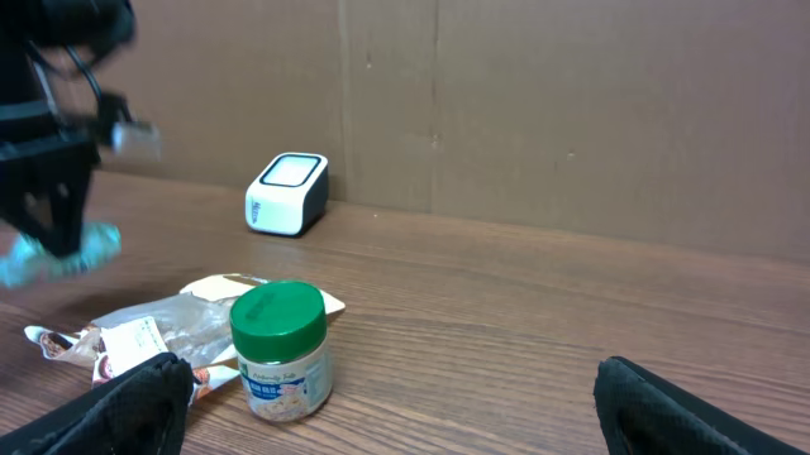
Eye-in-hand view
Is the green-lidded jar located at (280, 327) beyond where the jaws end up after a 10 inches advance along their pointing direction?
no

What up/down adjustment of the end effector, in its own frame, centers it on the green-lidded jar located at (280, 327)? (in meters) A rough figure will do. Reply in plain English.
The up/down move of the end effector in its own frame that lines it up with the green-lidded jar located at (280, 327) is 0.10 meters down.

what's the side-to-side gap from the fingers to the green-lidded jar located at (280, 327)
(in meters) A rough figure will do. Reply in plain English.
Taken left-right from the claw, the green-lidded jar located at (280, 327) is located 0.08 meters left.

